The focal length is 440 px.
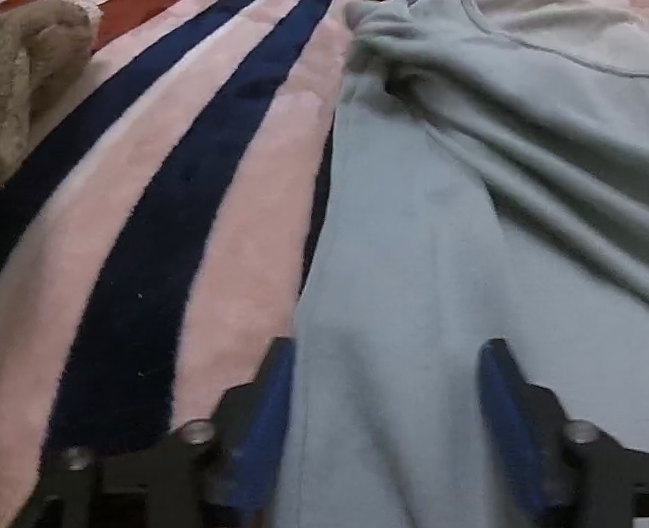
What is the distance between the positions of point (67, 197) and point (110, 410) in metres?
0.092

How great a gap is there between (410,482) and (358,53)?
0.239 meters

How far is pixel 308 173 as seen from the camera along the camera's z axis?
0.187 meters

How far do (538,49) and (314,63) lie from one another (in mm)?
162

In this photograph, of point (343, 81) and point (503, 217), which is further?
point (343, 81)

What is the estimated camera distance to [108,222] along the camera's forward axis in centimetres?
14.9

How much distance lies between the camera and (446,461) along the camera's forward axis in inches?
4.15

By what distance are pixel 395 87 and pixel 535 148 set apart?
0.304 ft

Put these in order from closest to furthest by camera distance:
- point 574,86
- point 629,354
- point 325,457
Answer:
point 325,457
point 629,354
point 574,86

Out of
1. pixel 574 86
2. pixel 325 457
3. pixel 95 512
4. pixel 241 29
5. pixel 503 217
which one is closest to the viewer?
pixel 95 512

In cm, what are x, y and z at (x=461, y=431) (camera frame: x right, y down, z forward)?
(3.7, 4.7, 11.1)

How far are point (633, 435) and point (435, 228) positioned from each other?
0.352ft

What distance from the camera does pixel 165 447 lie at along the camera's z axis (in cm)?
7.7

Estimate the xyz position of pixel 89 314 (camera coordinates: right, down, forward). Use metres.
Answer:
(-0.075, 0.017, 0.123)

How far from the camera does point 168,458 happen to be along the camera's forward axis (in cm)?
7.3

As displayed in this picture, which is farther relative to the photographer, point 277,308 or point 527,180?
point 527,180

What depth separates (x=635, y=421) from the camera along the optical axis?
0.374 feet

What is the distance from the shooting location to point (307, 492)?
0.100 metres

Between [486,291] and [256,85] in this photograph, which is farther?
[256,85]

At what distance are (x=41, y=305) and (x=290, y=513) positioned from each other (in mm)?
99

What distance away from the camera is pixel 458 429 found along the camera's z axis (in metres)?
0.112

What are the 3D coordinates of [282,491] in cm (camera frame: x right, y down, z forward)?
(-1.2, 5.7, 9.9)

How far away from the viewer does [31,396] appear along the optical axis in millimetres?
102
